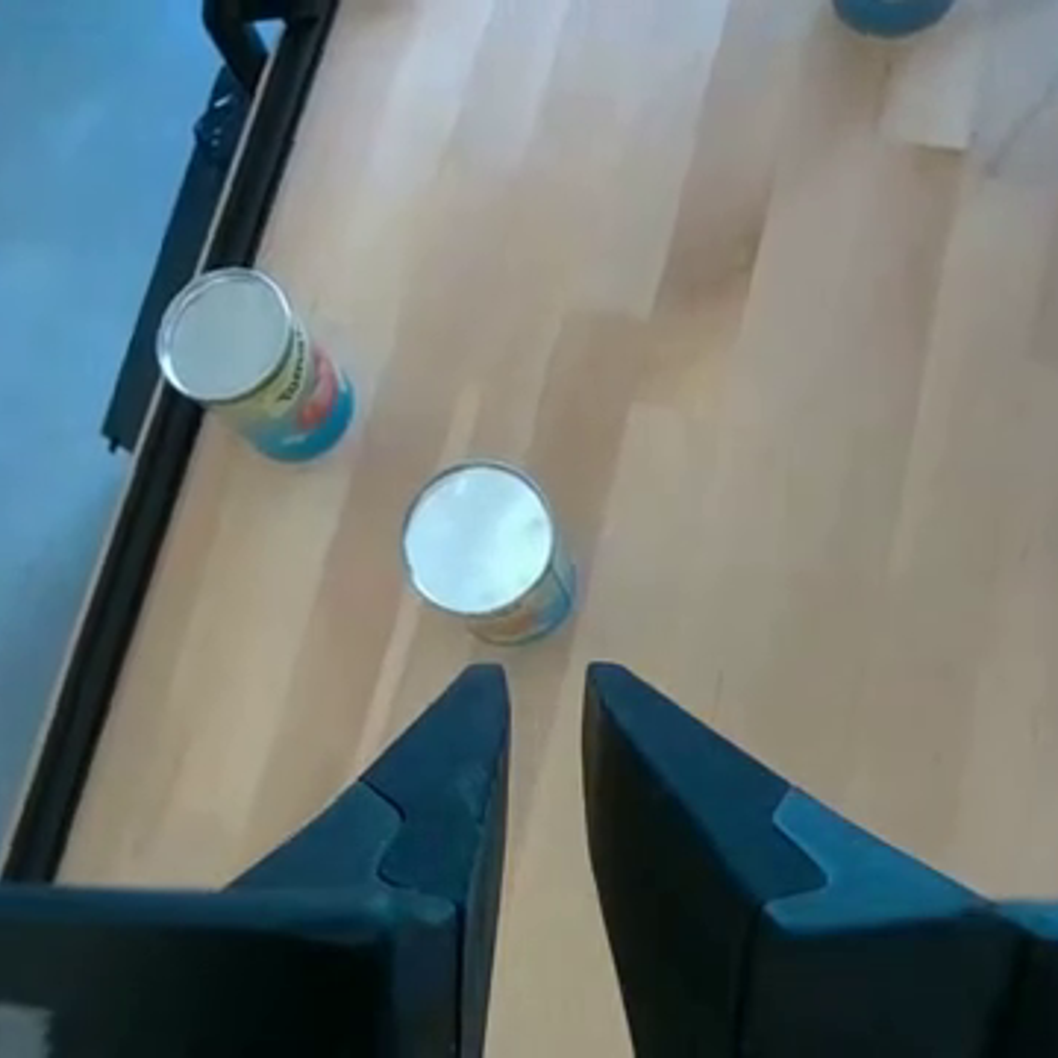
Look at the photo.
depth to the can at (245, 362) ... 46 cm
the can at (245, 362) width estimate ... 6 cm
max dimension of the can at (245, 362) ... 12 cm
